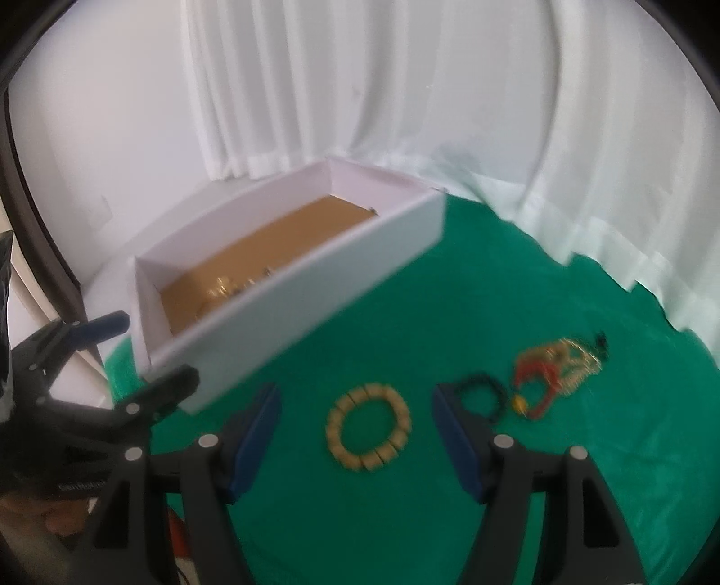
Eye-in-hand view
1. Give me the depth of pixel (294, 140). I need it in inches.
27.2 inches.
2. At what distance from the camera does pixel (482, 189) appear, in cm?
49.9 centimetres.
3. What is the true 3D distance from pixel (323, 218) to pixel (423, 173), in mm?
263 millimetres.
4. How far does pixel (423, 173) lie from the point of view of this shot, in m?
0.584 metres.
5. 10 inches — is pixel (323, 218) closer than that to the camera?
No.
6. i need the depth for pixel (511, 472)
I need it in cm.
5.8 centimetres.
